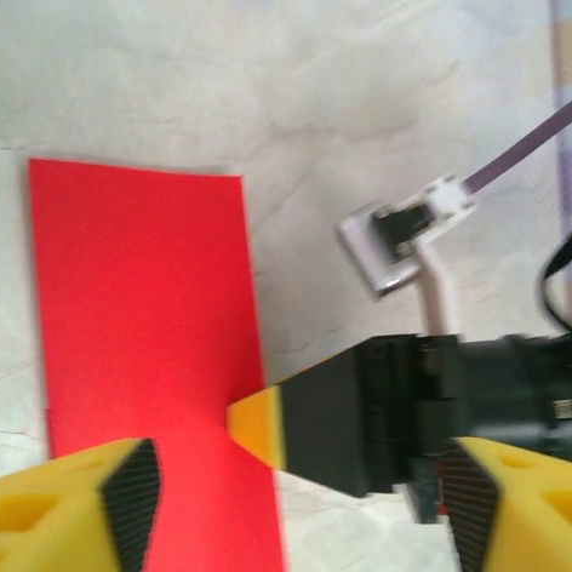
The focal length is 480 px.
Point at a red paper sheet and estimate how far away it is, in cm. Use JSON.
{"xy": [147, 292], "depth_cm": 21.4}
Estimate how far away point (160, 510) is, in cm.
21.4
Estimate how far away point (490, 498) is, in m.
0.072
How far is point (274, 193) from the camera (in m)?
0.268
